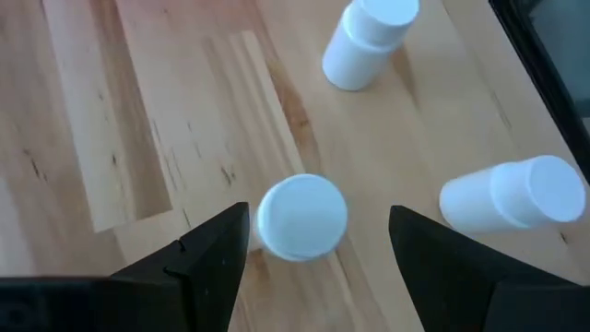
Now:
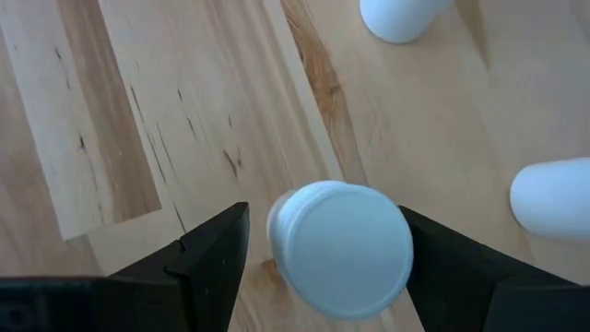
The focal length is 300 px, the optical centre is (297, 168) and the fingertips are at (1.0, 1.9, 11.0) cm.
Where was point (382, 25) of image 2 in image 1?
[338, 77]
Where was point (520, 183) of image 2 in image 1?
[447, 191]
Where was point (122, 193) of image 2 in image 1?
[142, 197]
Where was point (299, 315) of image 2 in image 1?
[278, 295]
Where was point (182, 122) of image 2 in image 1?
[191, 145]
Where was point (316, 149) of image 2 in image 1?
[291, 167]
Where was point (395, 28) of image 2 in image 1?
[348, 79]
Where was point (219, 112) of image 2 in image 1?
[218, 139]
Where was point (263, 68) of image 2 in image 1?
[251, 108]
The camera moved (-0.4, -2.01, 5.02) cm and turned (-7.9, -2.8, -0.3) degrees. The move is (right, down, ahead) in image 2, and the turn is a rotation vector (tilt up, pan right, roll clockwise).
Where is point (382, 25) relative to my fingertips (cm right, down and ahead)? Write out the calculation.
Same point in image 1: (338, 77)
Lens distortion: small
With the camera's turn undone = (338, 77) rotated by (7.9, 2.8, 0.3) degrees = (356, 29)
Disparity in x = 356 − 382 = -26 px
Pixels from centre = 356 − 297 = 59 px
Depth = (focal length × move right − pixels from centre × move ahead) / disparity = (300 × (-0.4) − 59 × 5.02) / (-26) = (-120 − 296.18) / (-26) = -416.18 / (-26) = 16.0 cm
Right of the camera = (x − centre x) × depth / focal length = (382 − 297) × 16.0 / 300 = 4.5 cm
Down from the camera = (y − centre y) × depth / focal length = (25 − 168) × 16.0 / 300 = -7.6 cm
Offset = (right, down, depth) − fingertips = (4.5, -7.6, 16.0) − (1.0, 1.9, 11.0) = (3.5, -9.5, 5.0) cm
Would closing now pinch that exact spot? no
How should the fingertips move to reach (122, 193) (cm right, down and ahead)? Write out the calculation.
Same point in image 1: (142, 197)
Lens distortion: small
With the camera's turn undone = (142, 197) rotated by (7.9, 2.8, 0.3) degrees = (161, 155)
Disparity in x = 161 − 122 = 39 px
Pixels from centre = 161 − 297 = -136 px
Depth = (focal length × move right − pixels from centre × move ahead) / disparity = (300 × (-0.4) − (-136) × 5.02) / 39 = (-120 − (-682.72)) / 39 = 562.72 / 39 = 14.4 cm
Right of the camera = (x − centre x) × depth / focal length = (122 − 297) × 14.4 / 300 = -8.4 cm
Down from the camera = (y − centre y) × depth / focal length = (193 − 168) × 14.4 / 300 = 1.2 cm
Offset = (right, down, depth) − fingertips = (-8.4, 1.2, 14.4) − (1.0, 1.9, 11.0) = (-9.4, -0.7, 3.4) cm
Would closing now pinch that exact spot? no
